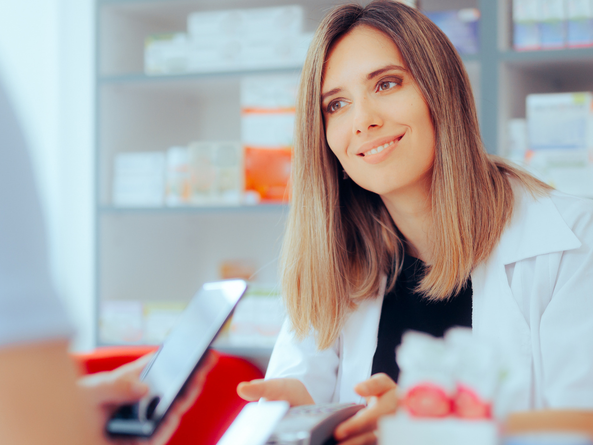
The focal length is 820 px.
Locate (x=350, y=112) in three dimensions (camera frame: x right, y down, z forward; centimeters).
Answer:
(11, -23, 170)

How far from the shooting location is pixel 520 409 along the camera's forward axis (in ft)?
2.32

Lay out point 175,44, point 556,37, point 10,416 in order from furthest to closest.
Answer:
point 175,44
point 556,37
point 10,416

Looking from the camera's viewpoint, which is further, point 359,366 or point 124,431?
point 359,366

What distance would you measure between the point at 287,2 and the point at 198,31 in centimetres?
32

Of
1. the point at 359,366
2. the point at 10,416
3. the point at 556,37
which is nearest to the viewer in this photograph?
the point at 10,416

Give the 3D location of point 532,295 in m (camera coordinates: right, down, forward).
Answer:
(0.43, 0.13, 1.47)

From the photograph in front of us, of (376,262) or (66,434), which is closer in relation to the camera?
(66,434)

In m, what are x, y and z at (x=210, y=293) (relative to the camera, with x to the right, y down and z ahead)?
(-0.10, 0.09, 1.02)

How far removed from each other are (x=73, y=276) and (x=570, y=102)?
201cm

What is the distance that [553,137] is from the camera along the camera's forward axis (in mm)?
2294

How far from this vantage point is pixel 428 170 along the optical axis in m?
1.70

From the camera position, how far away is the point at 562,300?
1.39m

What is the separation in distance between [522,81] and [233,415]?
4.36ft

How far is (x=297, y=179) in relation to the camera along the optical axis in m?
1.78

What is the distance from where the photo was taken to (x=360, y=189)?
1.83 m

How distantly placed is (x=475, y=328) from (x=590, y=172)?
93 cm

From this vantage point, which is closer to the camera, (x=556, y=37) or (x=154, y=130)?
(x=556, y=37)

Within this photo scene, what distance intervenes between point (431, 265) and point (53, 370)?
1237mm

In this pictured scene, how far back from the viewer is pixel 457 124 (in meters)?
1.66

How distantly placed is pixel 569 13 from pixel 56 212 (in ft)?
6.78

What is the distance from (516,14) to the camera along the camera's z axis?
7.76 ft

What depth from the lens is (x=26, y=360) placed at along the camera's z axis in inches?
19.4
